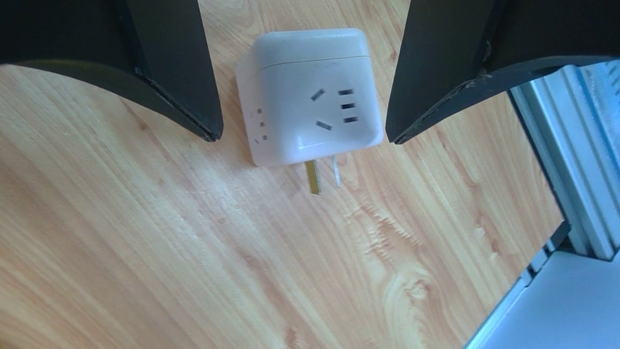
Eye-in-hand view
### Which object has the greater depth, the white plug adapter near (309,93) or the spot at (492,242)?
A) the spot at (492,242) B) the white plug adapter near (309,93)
A

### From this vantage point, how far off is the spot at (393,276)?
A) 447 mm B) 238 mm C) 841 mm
B

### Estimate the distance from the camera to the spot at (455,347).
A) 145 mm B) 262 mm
B

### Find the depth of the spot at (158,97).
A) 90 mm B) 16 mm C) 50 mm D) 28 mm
A

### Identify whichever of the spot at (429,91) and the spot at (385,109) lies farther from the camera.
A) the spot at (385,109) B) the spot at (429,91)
A

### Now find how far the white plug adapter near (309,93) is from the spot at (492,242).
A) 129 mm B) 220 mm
B

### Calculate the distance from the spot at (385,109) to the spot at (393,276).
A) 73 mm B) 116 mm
B

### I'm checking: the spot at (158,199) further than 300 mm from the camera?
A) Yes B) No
B

